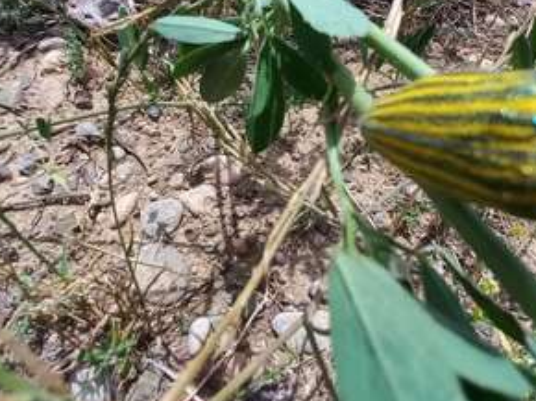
Which one is closer to the lens, the insect body or the lanceolate leaf at (265, 102), in this image? Reply in plain English. Answer: It's the insect body.
how far apart the insect body at (522, 143) and the lanceolate leaf at (265, 102)
(Unit: cm) Reply in plain English. Answer: Best guess: 4.8 cm.
